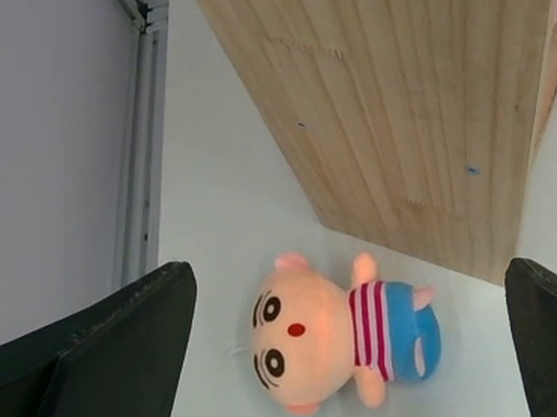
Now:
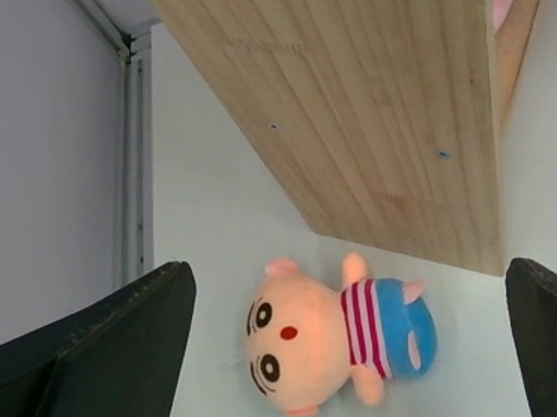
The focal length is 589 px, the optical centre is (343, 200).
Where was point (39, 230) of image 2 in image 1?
[47, 201]
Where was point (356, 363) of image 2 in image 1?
[360, 364]
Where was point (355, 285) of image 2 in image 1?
[364, 286]
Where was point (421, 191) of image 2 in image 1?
[442, 201]
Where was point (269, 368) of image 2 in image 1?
[274, 362]
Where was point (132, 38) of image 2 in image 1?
[149, 8]
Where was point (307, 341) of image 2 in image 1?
[313, 339]
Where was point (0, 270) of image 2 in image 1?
[7, 241]
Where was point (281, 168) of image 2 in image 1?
[301, 164]
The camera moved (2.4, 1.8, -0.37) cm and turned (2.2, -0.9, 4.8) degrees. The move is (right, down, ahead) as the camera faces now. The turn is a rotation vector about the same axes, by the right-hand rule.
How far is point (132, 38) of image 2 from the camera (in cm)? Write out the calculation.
Match in image 1: (149, 8)
Lens distortion: small
Corrected for the turn = (149, 8) rotated by (-2.2, 0.9, -4.8) degrees = (147, 50)
Shift in x = 147 − 132 = 15 px
Pixels from centre = 147 − 343 = -196 px
Depth = (focal length × move right − pixels from centre × move ahead) ÷ shift = (589 × 2.4 − (-196) × (-0.37)) ÷ 15 = (1413.6 − 72.52) ÷ 15 = 1341.08 ÷ 15 = 89.4 cm
